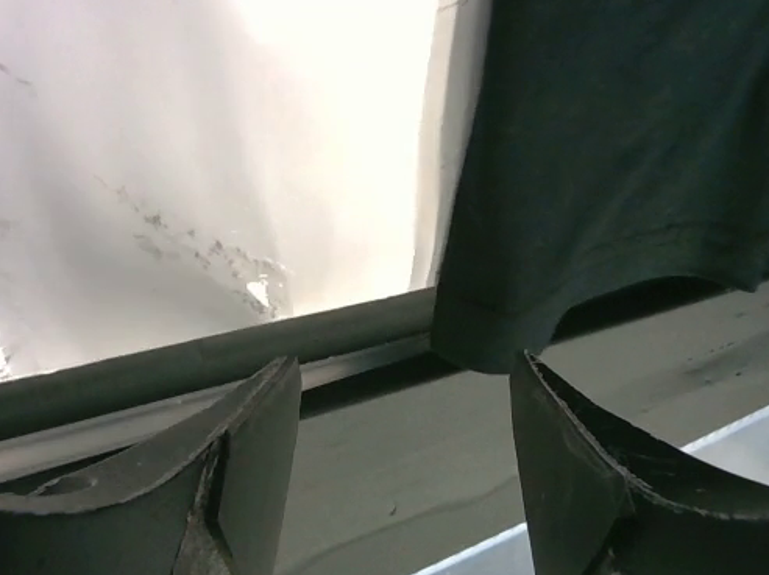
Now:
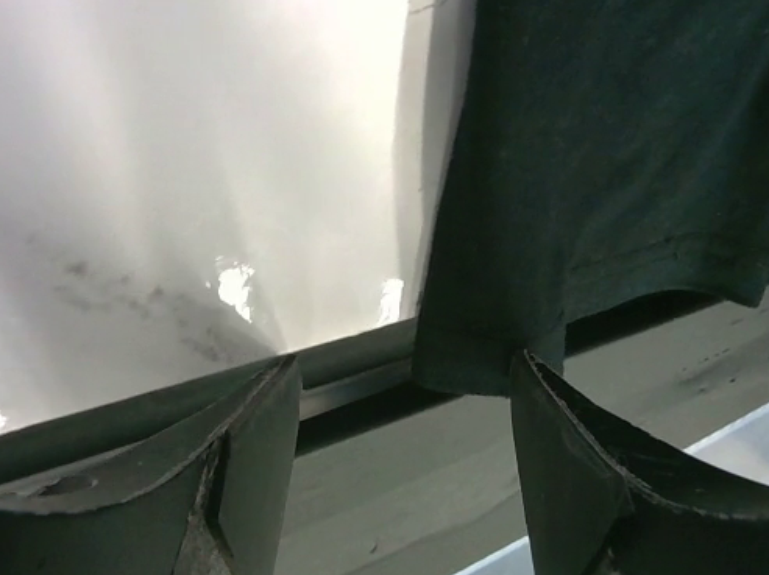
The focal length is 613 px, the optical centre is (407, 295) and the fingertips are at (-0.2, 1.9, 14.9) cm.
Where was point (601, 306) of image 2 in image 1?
[607, 287]
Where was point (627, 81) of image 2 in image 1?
[630, 74]
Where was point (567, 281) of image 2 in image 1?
[575, 262]
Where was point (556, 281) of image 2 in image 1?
[564, 261]
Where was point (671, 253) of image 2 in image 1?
[673, 239]
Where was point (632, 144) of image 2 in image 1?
[635, 133]
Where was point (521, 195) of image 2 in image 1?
[532, 173]
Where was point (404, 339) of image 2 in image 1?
[424, 313]
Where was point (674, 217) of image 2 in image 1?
[675, 204]
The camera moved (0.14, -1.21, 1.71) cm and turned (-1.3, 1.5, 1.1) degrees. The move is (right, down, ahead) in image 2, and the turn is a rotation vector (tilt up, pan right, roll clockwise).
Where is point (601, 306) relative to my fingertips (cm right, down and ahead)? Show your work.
In image 1: (607, 287)
Lens distortion: small
Without the rotation = (607, 287) rotated by (1.3, -1.5, -1.1) degrees = (589, 270)
Shift in y = 270 - 306 = -36 px
Pixels from centre = 270 - 295 = -25 px
Depth = (focal length * move down - pixels from centre * move ahead) / shift = (613 * (-1.21) - (-25) * 1.71) / (-36) = (-741.73 - (-42.75)) / (-36) = -698.98 / (-36) = 19.4 cm
Right of the camera = (x - centre x) * depth / focal length = (601 - 407) * 19.4 / 613 = 6.1 cm
Down from the camera = (y - centre y) * depth / focal length = (306 - 295) * 19.4 / 613 = 0.3 cm
From the fingertips = (right, down, depth) - fingertips = (6.1, 0.3, 19.4) - (-0.2, 1.9, 14.9) = (6.3, -1.6, 4.5) cm
Between the fingers? no
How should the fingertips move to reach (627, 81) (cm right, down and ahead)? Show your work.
In image 1: (630, 74)
Lens distortion: small
Without the rotation = (630, 74) rotated by (1.3, -1.5, -1.1) degrees = (609, 56)
Shift in y = 56 - 81 = -25 px
Pixels from centre = 56 - 295 = -239 px
Depth = (focal length * move down - pixels from centre * move ahead) / shift = (613 * (-1.21) - (-239) * 1.71) / (-25) = (-741.73 - (-408.69)) / (-25) = -333.04 / (-25) = 13.3 cm
Right of the camera = (x - centre x) * depth / focal length = (627 - 407) * 13.3 / 613 = 4.8 cm
Down from the camera = (y - centre y) * depth / focal length = (81 - 295) * 13.3 / 613 = -4.6 cm
From the fingertips = (right, down, depth) - fingertips = (4.8, -4.6, 13.3) - (-0.2, 1.9, 14.9) = (5.0, -6.5, -1.6) cm
Between the fingers? no
